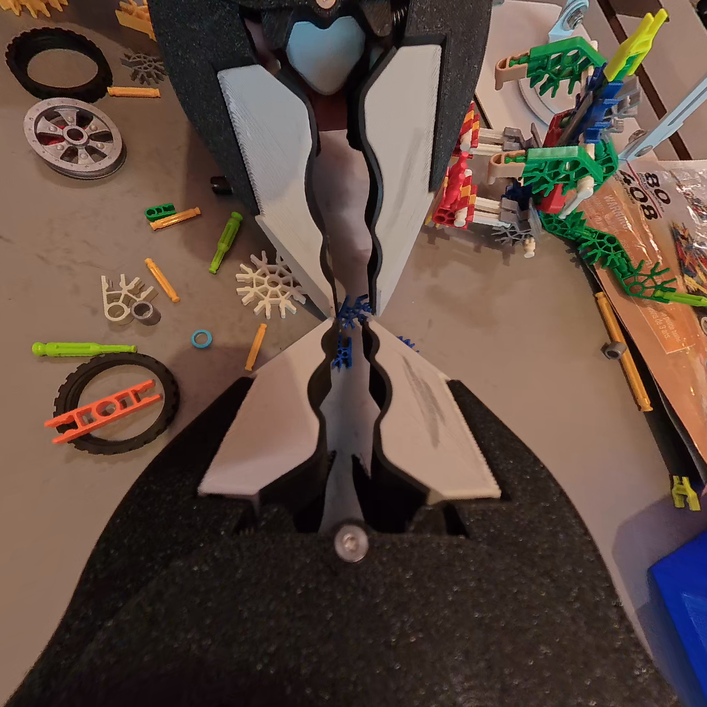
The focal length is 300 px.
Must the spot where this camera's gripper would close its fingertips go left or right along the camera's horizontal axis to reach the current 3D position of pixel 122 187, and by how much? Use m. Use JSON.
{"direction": "left", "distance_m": 0.123}

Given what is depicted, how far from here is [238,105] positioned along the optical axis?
0.302 ft

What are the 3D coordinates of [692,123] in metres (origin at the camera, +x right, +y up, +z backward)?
(0.352, 0.238, -0.307)

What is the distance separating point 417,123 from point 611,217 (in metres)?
0.211

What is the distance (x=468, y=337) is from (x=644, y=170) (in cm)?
23.7

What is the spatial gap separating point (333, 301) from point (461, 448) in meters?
0.092

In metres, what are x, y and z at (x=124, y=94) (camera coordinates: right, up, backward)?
(-0.130, 0.146, -0.168)

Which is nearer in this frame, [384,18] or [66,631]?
[66,631]

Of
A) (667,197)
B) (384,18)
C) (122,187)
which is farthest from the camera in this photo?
(667,197)

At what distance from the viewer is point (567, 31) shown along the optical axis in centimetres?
27.1

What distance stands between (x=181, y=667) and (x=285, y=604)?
14mm

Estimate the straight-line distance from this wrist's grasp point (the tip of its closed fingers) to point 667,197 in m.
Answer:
0.307

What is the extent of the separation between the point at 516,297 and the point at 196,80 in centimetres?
19.9

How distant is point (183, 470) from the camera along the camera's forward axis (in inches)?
2.65

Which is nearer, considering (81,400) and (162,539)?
(162,539)

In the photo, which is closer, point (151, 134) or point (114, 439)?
point (114, 439)

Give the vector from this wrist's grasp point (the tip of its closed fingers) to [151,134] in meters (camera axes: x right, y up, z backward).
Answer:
(-0.115, 0.109, -0.016)

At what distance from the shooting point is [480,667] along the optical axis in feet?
0.128

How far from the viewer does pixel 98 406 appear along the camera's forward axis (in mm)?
125

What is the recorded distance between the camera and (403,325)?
17.8 cm

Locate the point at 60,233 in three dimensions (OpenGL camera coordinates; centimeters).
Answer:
(-14.4, 5.9, -14.6)

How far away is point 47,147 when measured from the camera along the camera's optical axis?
0.146m

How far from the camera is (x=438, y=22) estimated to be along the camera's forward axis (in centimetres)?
8.6

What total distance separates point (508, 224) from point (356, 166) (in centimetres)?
10.4

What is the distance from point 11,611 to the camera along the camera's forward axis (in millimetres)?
111

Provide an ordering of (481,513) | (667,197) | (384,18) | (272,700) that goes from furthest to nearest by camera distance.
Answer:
(667,197) → (384,18) → (481,513) → (272,700)

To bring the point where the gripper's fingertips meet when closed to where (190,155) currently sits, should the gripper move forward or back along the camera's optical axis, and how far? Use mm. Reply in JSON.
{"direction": "forward", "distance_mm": 19}
